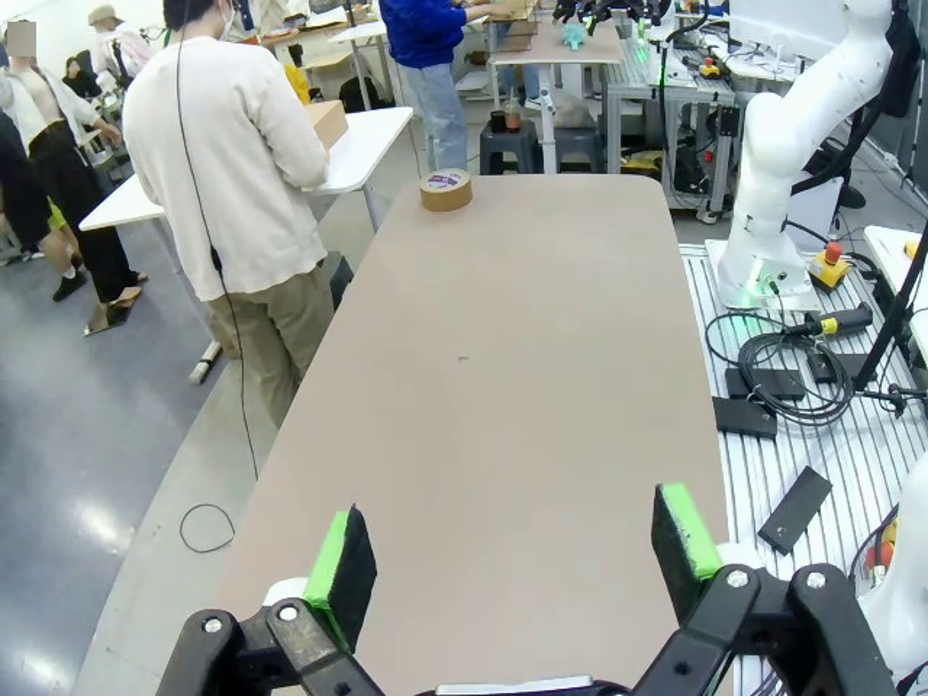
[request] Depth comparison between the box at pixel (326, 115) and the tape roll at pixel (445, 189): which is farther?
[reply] The box.
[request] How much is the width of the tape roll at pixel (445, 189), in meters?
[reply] Close to 0.107 m.
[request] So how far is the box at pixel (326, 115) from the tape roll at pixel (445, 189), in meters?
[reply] About 0.589 m.
